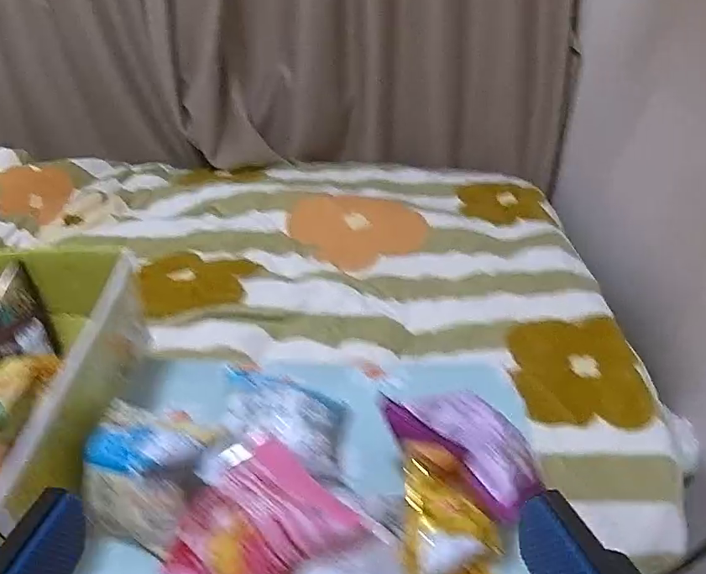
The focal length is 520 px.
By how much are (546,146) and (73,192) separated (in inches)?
52.86

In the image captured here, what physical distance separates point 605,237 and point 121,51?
4.590 ft

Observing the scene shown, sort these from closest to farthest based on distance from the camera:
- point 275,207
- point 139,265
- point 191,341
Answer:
point 191,341
point 139,265
point 275,207

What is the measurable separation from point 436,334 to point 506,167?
0.86 metres

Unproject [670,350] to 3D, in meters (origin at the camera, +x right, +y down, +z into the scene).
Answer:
(0.630, 0.105, 0.872)

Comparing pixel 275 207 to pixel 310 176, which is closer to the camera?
pixel 275 207

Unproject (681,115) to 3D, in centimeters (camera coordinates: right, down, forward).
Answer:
(64.1, -34.8, 81.4)

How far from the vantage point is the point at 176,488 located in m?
0.34

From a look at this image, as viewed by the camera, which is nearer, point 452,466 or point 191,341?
point 452,466

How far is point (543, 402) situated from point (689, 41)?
737 mm

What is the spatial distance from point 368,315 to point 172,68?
863 mm

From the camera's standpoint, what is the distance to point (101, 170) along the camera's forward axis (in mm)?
1362

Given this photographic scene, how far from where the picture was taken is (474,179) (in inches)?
53.57

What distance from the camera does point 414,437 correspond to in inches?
14.51

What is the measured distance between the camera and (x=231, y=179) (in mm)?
1276

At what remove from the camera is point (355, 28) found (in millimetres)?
1290

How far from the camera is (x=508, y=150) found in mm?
1471

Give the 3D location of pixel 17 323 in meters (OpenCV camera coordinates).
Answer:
(-0.351, 0.030, 0.458)

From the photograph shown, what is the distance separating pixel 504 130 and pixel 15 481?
148.4 cm

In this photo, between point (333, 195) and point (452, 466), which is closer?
point (452, 466)

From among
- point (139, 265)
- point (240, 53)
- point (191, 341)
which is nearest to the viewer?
point (191, 341)

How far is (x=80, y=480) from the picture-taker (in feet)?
1.14

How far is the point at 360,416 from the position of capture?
46.9 cm
